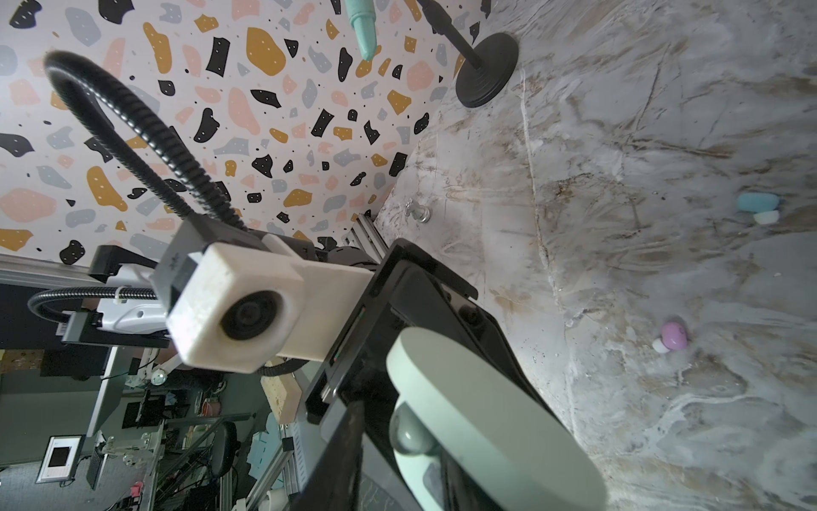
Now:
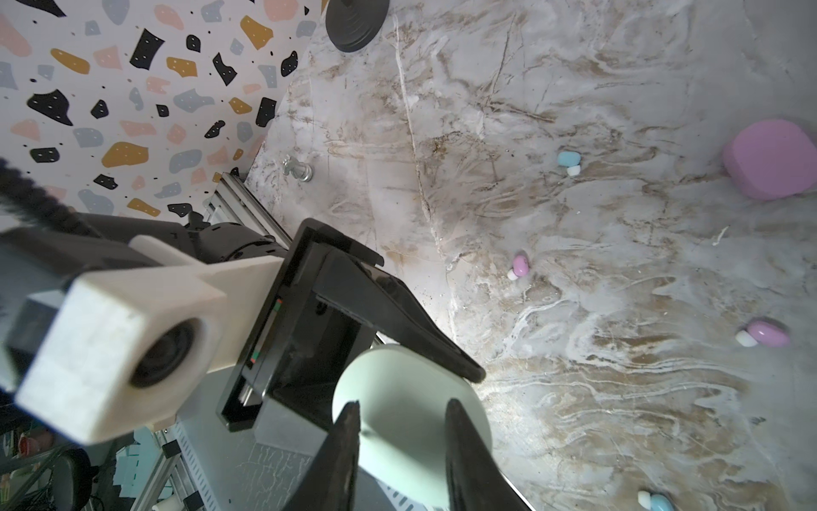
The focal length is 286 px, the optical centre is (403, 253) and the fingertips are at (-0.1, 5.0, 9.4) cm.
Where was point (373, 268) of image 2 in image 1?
[458, 295]
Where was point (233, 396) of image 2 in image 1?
[317, 390]
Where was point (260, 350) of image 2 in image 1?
[341, 351]
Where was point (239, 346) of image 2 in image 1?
[327, 344]
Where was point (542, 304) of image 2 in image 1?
[712, 394]
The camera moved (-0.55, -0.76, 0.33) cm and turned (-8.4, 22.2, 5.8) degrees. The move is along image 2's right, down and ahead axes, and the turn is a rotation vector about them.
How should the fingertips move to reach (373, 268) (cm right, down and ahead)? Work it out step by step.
Same point in image 1: (458, 295)
Lens distortion: small, but non-square pixels can throw off triangulation
Depth by eye ≈ 15.5 cm
Right of the camera = (x - centre x) × depth / focal length = (373 - 403) × 15.5 / 286 = -1.6 cm
Down from the camera = (y - centre y) × depth / focal length = (268 - 253) × 15.5 / 286 = 0.8 cm
From the fingertips = (right, down, depth) - fingertips = (-1.6, 0.8, 15.5) - (-0.1, 5.0, 9.4) = (-1.5, -4.2, 6.1) cm
Between the fingers? no
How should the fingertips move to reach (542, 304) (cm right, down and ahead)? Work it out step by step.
Same point in image 1: (712, 394)
Lens distortion: small
With the camera's turn undone = (712, 394) rotated by (8.4, -22.2, -5.8) degrees = (536, 299)
Disparity in x = 536 - 542 = -6 px, too small to triangulate
Depth by eye ≈ 31.3 cm
Right of the camera ≈ 15.3 cm
Down from the camera ≈ 5.3 cm
From the fingertips = (right, down, depth) - fingertips = (15.3, 5.3, 31.3) - (-0.1, 5.0, 9.4) = (15.4, 0.3, 21.9) cm
Between the fingers? no
